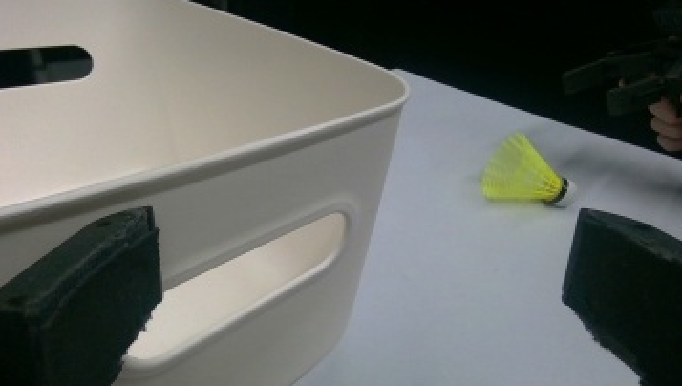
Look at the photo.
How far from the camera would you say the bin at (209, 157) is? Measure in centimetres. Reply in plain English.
Looking through the camera, the bin at (209, 157) is about 10.4 centimetres away.
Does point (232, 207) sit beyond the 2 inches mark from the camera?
yes
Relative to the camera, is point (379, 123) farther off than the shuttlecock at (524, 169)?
no
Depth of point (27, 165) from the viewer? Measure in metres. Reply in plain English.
The depth of point (27, 165) is 0.288 metres.
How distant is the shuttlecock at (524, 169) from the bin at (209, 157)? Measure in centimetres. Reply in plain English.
The segment joining the bin at (209, 157) and the shuttlecock at (524, 169) has a length of 34.4 centimetres.
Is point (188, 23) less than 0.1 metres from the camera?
no
